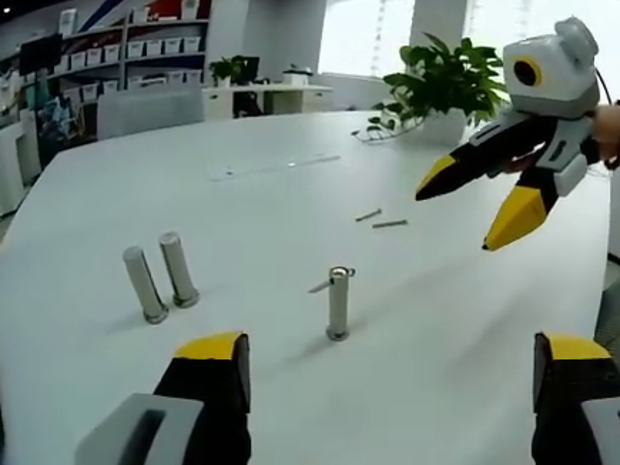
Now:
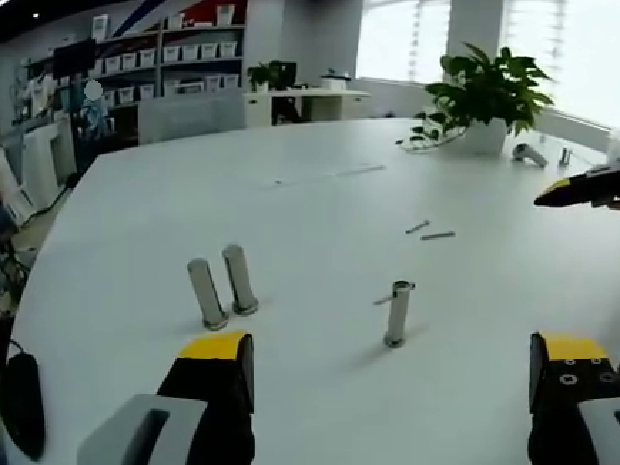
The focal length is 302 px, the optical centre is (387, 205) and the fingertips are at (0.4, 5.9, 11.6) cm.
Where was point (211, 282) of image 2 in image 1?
[148, 272]
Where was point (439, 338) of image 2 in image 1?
[387, 330]
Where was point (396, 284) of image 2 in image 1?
[333, 270]
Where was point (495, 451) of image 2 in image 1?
[461, 448]
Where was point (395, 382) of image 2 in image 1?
[342, 377]
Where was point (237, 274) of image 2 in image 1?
[174, 264]
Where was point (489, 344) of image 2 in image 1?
[441, 335]
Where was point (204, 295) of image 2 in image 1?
[142, 287]
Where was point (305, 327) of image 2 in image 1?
[245, 319]
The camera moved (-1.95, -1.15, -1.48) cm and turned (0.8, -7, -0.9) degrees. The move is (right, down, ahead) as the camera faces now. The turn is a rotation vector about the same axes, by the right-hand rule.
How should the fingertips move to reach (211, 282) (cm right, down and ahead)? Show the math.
Match in image 1: (148, 272)
Lens distortion: too large to triangulate
Depth ≈ 21.4 cm
Right of the camera ≈ -14.6 cm
Down from the camera ≈ 6.4 cm
Offset = (right, down, depth) - fingertips = (-14.6, 6.4, 21.4) - (0.4, 5.9, 11.6) = (-15.0, 0.5, 9.8) cm
Between the fingers? no
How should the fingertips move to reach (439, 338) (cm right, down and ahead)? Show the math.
Match in image 1: (387, 330)
Lens distortion: too large to triangulate
Depth ≈ 24.9 cm
Right of the camera ≈ 4.7 cm
Down from the camera ≈ 12.0 cm
Offset = (right, down, depth) - fingertips = (4.7, 12.0, 24.9) - (0.4, 5.9, 11.6) = (4.3, 6.1, 13.3) cm
Between the fingers? no
